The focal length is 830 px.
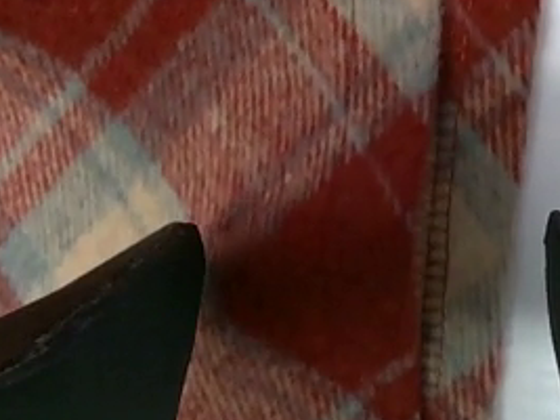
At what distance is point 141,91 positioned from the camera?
0.173 m

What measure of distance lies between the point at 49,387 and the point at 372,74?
8.6cm

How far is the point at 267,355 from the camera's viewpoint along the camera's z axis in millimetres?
177

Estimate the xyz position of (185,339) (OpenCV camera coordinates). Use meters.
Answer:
(-0.015, 0.021, 0.144)

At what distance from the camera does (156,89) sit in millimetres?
171

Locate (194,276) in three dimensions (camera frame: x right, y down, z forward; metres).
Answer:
(-0.014, 0.011, 0.150)

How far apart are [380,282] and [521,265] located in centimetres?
2.8

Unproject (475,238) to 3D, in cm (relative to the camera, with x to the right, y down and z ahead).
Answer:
(3.9, 0.6, 16.2)

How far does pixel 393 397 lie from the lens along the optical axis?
0.572 ft

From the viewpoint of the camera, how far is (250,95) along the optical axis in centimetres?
16.4

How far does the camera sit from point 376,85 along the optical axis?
0.506 feet

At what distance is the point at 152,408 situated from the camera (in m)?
0.126

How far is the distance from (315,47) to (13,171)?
0.072 metres

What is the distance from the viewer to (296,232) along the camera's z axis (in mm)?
167

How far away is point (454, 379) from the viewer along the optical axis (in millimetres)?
171

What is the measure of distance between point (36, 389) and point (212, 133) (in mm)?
87

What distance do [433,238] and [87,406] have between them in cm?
8.2

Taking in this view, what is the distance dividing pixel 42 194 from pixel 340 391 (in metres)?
0.075
